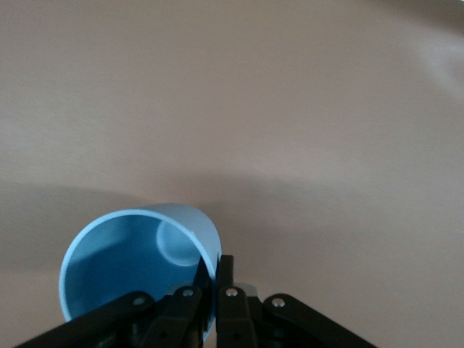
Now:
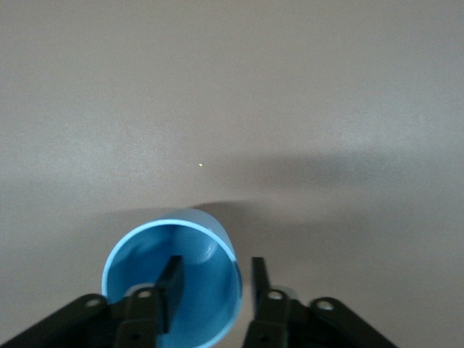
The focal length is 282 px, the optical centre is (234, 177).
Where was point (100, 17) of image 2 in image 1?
[78, 55]
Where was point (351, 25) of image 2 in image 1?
[294, 117]
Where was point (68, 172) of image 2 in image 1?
[8, 194]
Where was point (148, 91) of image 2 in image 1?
[111, 133]
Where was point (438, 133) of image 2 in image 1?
[342, 214]
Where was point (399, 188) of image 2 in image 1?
[306, 254]
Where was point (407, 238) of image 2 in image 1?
[306, 295]
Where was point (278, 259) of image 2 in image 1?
hidden
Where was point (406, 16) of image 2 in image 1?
[334, 120]
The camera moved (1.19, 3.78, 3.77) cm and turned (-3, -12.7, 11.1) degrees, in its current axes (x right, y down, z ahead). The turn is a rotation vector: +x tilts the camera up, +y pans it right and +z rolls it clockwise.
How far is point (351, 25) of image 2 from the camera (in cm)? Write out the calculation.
Same point in image 1: (294, 117)
Lens distortion: small
With the camera's turn undone = (294, 117) rotated by (3, 12.7, -11.1) degrees = (349, 79)
Disparity in y = 79 - 25 = 54 px
Pixels from centre = 79 - 177 = -98 px
Depth = (focal length * move down - pixels from centre * move ahead) / disparity = (282 * 3.78 - (-98) * 3.77) / 54 = (1065.96 - (-369.46)) / 54 = 1435.42 / 54 = 26.6 cm
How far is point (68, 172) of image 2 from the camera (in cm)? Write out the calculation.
Same point in image 1: (8, 194)
Lens distortion: small
With the camera's turn undone = (8, 194) rotated by (3, 12.7, -11.1) degrees = (102, 210)
Disparity in y = 210 - 172 = 38 px
Pixels from centre = 210 - 177 = 33 px
Depth = (focal length * move down - pixels from centre * move ahead) / disparity = (282 * 3.78 - 33 * 3.77) / 38 = (1065.96 - 124.41) / 38 = 941.55 / 38 = 24.8 cm
